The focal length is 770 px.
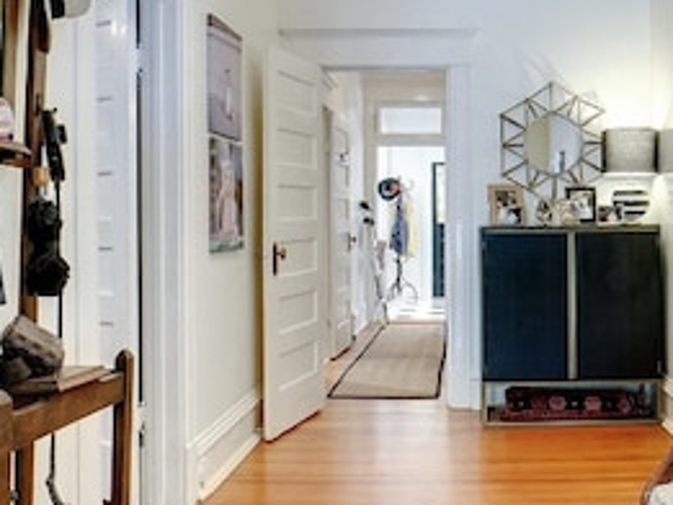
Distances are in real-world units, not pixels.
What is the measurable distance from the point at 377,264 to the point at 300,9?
4939mm

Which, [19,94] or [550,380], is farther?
[550,380]

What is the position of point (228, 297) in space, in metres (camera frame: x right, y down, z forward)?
(-0.49, 0.21, 3.92)

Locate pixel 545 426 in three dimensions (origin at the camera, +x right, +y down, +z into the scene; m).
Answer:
(1.21, 1.00, 4.33)

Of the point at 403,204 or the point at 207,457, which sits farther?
the point at 403,204

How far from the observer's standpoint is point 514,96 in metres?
4.69

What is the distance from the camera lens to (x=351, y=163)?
26.4 ft

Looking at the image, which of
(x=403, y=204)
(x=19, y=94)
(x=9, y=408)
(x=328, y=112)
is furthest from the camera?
(x=403, y=204)

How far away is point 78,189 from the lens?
2485 mm

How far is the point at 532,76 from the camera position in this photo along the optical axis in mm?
4658

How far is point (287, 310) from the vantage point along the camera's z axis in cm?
434

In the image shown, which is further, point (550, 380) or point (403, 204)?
point (403, 204)

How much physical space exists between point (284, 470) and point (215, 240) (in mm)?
1133

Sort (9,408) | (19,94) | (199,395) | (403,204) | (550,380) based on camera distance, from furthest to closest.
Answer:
(403,204)
(550,380)
(199,395)
(19,94)
(9,408)

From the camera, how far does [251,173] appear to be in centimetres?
427

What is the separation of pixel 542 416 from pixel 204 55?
8.77 ft

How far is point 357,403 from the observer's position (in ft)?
16.6

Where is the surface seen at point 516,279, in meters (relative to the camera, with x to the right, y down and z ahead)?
(1.05, 0.16, 4.34)

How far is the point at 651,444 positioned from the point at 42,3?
3.36m

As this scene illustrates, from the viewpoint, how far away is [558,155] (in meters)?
4.59

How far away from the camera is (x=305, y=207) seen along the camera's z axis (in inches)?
182

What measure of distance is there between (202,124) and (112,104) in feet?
1.34

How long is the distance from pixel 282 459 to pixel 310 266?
3.98 feet
